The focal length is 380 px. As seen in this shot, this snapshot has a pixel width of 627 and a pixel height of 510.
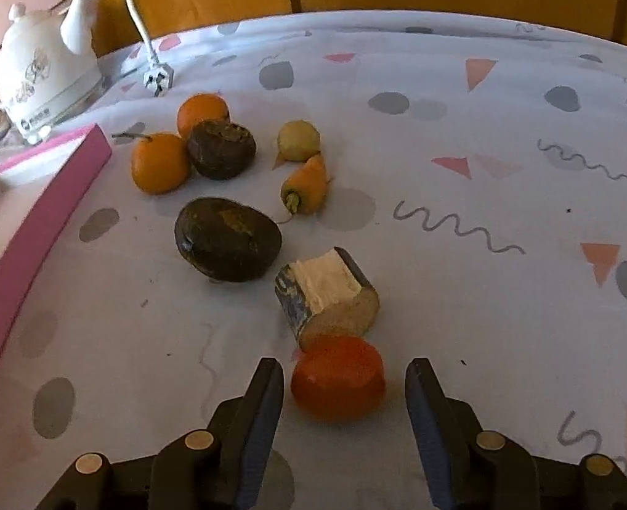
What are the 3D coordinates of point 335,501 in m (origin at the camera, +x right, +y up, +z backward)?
(0.006, -0.078, -0.102)

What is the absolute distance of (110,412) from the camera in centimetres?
13.2

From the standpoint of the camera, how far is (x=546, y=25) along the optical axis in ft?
1.013

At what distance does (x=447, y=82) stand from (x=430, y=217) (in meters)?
0.142

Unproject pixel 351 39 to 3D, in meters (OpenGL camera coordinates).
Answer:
(0.035, 0.217, -0.338)

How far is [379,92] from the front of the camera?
0.876ft

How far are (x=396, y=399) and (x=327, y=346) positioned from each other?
34 millimetres

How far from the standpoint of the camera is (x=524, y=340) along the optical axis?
0.127 meters

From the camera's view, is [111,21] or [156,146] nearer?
[156,146]

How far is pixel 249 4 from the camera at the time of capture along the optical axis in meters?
0.394

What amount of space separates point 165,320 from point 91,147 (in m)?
0.185

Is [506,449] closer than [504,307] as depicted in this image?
Yes

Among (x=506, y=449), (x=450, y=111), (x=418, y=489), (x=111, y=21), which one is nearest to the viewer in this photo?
(x=506, y=449)

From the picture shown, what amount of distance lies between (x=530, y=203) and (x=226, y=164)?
6.68 inches

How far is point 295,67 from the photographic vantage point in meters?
0.283

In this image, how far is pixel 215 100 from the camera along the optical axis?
23.6cm

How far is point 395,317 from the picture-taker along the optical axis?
0.145 m

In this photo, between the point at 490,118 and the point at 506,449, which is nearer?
the point at 506,449

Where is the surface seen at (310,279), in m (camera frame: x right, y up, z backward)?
(-0.001, -0.008, -0.129)

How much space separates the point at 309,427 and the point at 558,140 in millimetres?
229

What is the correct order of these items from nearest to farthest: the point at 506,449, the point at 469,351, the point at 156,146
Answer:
1. the point at 506,449
2. the point at 469,351
3. the point at 156,146

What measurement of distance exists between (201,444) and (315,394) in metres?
0.041

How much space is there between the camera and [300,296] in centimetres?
12.5
